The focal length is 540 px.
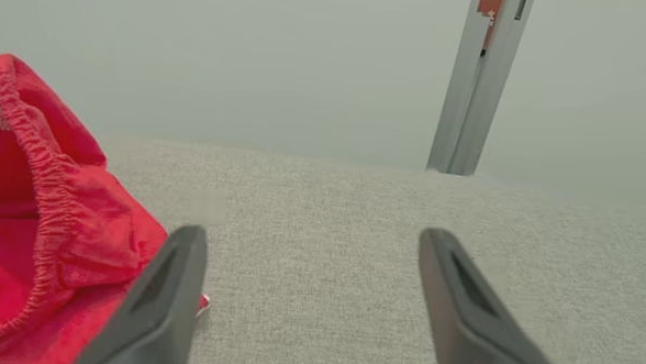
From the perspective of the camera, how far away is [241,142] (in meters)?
0.790

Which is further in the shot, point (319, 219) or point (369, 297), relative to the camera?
point (319, 219)

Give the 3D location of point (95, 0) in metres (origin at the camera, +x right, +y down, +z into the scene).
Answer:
(-0.298, -0.238, 0.698)

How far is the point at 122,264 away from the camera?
0.251 metres

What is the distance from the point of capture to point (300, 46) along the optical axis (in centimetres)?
73.3

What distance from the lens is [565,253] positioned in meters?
0.379

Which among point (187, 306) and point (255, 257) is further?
point (255, 257)

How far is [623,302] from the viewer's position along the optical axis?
0.334 metres

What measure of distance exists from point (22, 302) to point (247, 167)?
0.227 m

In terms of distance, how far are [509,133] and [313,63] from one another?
0.302 m

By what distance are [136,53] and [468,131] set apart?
0.480m

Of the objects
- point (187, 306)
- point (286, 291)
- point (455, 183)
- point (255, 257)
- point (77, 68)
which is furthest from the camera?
point (77, 68)

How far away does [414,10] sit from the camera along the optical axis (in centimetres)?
71.5

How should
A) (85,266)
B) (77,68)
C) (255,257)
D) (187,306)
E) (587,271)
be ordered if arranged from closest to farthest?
(187,306), (85,266), (255,257), (587,271), (77,68)

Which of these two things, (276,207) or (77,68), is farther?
(77,68)

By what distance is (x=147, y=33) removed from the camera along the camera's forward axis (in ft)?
2.360

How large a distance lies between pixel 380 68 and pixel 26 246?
1.880 feet

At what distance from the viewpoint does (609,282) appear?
353 millimetres

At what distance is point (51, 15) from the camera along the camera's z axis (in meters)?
0.704

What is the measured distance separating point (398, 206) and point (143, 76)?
48.5cm

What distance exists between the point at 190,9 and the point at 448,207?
1.525 ft

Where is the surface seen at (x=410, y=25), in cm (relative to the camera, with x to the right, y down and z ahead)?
(11.4, -20.4, 72.3)

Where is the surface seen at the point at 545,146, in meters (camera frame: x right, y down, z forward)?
(0.324, -0.051, 0.805)
